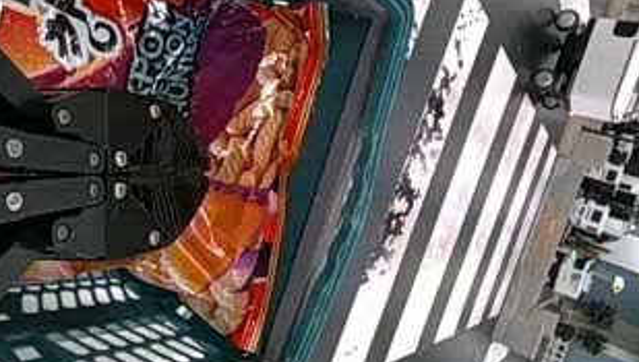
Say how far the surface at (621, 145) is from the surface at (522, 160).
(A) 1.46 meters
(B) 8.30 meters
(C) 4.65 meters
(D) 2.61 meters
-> C
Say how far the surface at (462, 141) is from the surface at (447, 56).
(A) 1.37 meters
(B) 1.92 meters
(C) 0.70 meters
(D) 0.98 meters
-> C
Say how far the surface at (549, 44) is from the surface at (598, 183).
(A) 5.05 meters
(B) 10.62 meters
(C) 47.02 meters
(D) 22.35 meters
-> A
